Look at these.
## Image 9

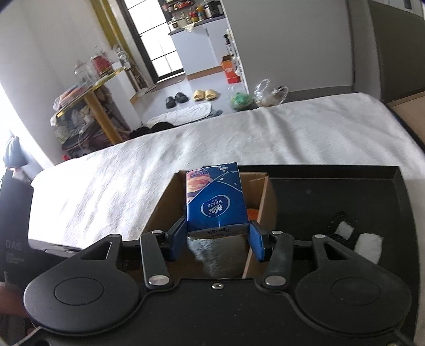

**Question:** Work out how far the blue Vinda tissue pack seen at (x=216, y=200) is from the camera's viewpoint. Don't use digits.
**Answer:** five inches

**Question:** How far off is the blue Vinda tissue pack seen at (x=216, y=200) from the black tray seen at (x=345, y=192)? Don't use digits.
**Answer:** ten inches

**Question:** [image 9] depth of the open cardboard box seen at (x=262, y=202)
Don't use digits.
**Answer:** nine inches

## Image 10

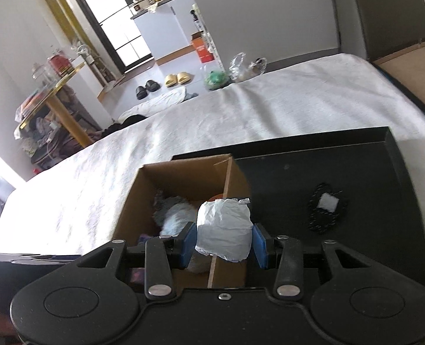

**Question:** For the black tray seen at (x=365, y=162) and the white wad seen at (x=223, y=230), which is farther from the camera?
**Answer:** the black tray

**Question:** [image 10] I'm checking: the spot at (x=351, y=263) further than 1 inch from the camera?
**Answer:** yes

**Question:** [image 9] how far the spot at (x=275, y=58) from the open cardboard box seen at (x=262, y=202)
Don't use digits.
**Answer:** fifty inches

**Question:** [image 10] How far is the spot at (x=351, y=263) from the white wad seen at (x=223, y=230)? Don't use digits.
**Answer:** three inches

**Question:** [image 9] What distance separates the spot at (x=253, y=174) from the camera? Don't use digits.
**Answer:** ten inches

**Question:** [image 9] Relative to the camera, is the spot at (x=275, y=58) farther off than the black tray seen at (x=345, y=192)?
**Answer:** yes

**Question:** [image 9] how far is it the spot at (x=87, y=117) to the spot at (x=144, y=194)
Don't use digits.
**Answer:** forty-eight inches

